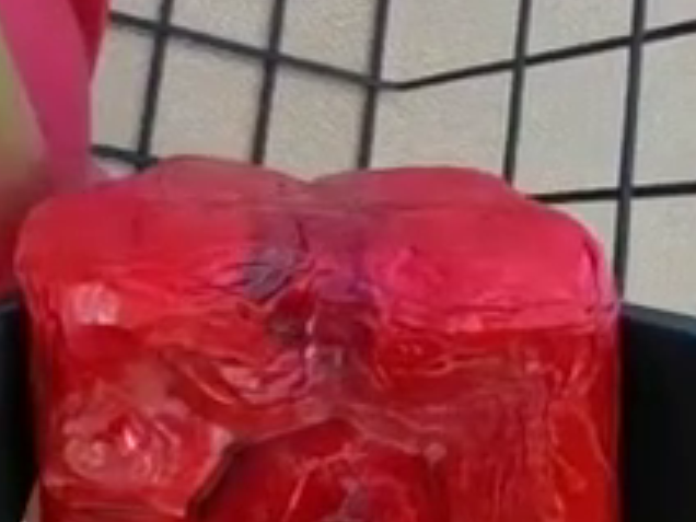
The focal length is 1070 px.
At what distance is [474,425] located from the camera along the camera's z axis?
9.7 centimetres

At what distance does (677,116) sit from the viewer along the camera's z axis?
0.290m

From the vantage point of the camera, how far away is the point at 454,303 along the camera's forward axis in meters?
0.095

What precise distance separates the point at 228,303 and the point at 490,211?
2.8 centimetres

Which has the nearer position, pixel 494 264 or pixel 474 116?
pixel 494 264

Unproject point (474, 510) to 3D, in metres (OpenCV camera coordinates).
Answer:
(0.011, 0.022, 0.098)

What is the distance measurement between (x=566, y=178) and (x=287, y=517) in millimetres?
192

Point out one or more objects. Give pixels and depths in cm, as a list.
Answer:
- red fruit [316, 451]: 9.6 cm

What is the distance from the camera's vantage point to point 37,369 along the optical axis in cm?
9.4

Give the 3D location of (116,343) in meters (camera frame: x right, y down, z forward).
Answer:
(-0.020, 0.007, 0.093)

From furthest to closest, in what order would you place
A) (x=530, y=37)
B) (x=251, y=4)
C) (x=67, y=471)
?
(x=530, y=37) → (x=251, y=4) → (x=67, y=471)

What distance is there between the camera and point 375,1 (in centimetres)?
25.9

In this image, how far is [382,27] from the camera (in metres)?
0.259

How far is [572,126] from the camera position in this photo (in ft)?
0.906

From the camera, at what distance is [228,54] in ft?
0.791

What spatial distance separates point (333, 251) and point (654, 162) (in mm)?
208

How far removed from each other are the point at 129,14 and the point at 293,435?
15.8cm

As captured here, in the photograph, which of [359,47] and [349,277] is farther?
[359,47]
